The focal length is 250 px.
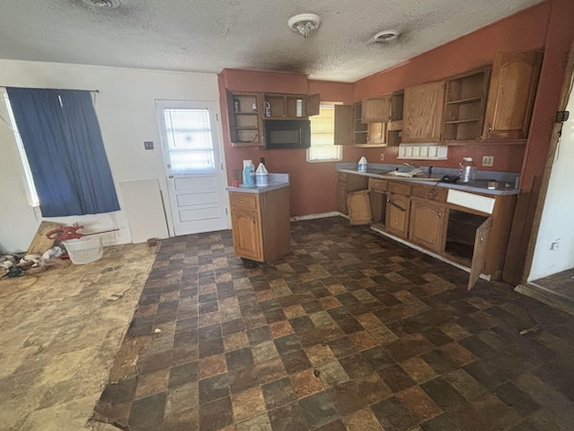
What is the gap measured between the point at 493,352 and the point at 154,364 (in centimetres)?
236

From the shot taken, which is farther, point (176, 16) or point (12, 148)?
point (12, 148)

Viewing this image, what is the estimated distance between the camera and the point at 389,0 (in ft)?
6.80

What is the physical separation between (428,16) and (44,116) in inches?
186

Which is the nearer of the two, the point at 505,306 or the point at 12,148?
the point at 505,306

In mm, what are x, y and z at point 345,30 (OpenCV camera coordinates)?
(621, -1930, 2620)

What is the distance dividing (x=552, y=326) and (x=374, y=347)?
4.81 ft

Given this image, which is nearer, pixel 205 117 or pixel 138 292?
pixel 138 292

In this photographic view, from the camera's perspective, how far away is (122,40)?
110 inches

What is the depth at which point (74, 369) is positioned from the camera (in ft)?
5.99

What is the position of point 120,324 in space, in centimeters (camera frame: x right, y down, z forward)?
(-142, 93, 226)

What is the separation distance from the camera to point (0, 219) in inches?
144

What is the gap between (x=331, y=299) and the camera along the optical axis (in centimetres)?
242

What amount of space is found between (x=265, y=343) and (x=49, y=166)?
153 inches

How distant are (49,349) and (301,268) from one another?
2270mm

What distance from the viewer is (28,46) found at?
2946mm

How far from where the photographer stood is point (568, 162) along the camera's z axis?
218 centimetres

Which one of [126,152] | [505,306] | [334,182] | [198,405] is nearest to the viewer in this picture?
[198,405]

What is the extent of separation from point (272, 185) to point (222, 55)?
182 cm

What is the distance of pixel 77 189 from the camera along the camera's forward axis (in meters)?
3.84

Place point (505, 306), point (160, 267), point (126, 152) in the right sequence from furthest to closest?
1. point (126, 152)
2. point (160, 267)
3. point (505, 306)

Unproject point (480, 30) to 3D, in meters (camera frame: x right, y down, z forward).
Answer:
(2.12, -2.02, 2.67)

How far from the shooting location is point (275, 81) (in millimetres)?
4151
